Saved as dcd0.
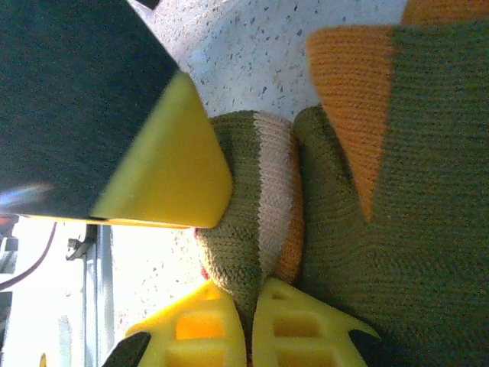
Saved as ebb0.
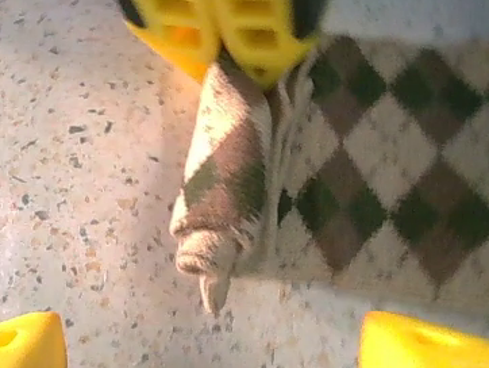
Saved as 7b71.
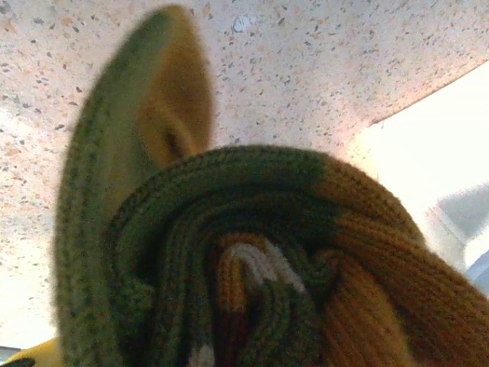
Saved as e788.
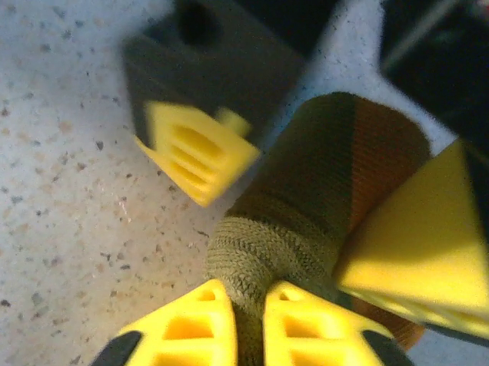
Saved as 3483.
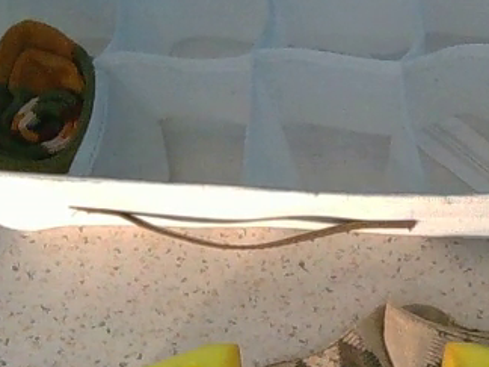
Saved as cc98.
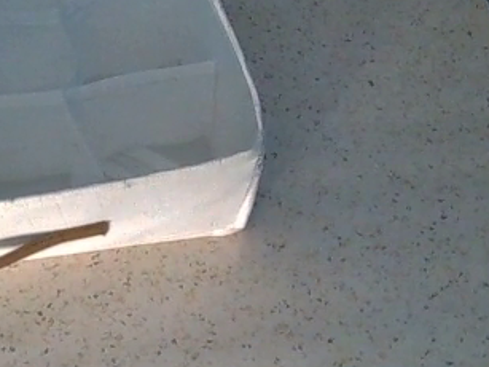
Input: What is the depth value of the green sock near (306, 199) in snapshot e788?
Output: around 3.9 inches
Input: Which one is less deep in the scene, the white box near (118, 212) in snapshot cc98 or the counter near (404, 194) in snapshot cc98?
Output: the white box
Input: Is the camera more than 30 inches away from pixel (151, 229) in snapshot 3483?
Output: no
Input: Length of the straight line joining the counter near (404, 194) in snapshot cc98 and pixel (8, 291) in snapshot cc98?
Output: around 9.9 inches
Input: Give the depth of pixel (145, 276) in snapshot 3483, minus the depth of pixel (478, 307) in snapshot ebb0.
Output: 7.9 inches
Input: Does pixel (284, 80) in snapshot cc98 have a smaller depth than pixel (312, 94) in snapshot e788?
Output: no
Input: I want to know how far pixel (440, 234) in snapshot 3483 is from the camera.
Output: around 11.9 inches
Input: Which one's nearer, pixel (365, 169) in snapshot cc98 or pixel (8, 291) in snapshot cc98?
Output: pixel (8, 291) in snapshot cc98
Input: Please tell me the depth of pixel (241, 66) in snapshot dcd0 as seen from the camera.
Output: around 5.7 inches
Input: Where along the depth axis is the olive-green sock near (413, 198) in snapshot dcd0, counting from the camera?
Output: around 2.8 inches
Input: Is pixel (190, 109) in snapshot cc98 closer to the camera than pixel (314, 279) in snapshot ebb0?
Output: no
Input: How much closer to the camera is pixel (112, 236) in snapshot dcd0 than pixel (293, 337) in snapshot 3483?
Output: 3.0 inches
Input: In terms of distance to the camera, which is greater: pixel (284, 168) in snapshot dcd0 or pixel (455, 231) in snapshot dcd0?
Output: pixel (284, 168) in snapshot dcd0
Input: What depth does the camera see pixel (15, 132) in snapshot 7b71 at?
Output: around 6.1 inches
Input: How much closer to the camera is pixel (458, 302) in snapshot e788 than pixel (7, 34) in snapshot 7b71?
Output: 2.5 inches
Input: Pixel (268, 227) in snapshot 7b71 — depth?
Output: around 2.9 inches
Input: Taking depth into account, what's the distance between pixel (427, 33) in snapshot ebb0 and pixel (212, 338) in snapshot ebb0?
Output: around 4.8 inches
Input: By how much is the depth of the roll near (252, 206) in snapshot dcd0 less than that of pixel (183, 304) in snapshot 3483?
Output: 10.2 inches
